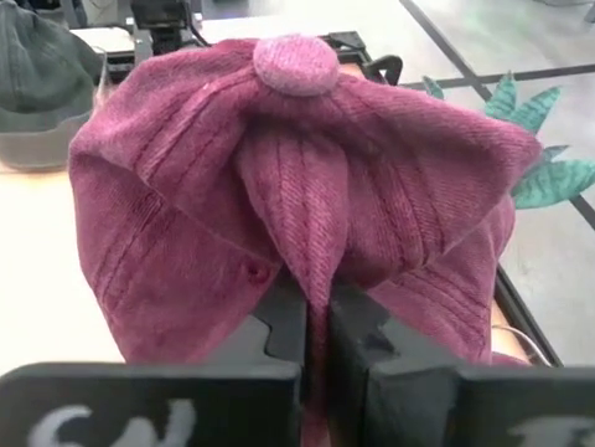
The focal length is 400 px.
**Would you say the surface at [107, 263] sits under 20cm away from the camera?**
Yes

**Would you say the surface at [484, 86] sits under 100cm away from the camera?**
No

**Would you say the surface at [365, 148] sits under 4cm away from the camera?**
No

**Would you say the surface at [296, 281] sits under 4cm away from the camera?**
No

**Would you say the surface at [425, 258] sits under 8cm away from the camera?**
No

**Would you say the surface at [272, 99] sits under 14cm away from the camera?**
Yes

